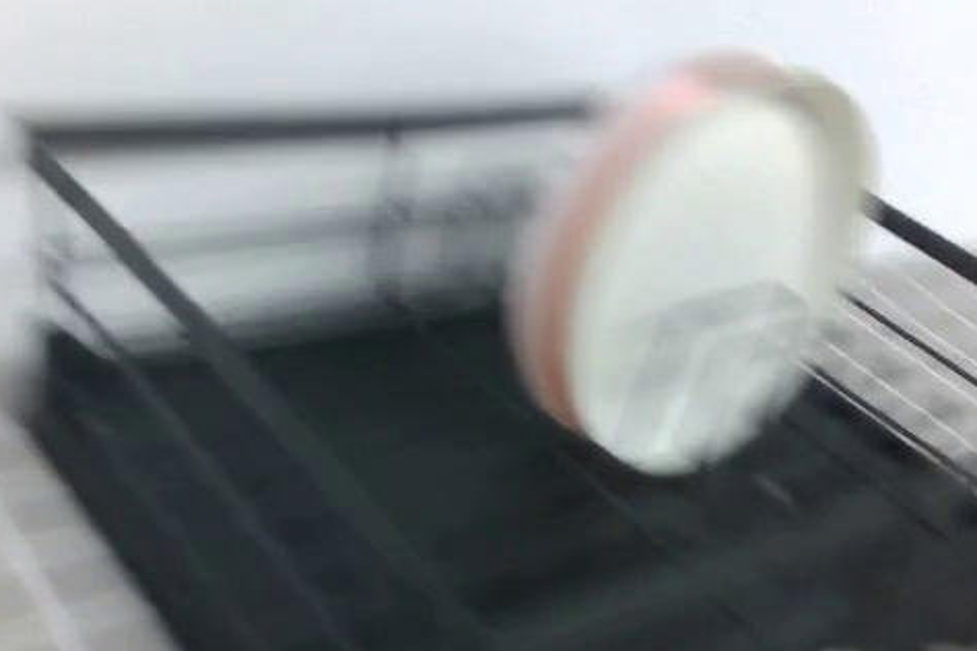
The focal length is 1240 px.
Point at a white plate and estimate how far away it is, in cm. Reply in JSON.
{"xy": [675, 285], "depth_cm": 54.3}
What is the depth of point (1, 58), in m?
0.483
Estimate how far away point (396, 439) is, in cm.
56.1
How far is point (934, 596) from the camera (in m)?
0.544
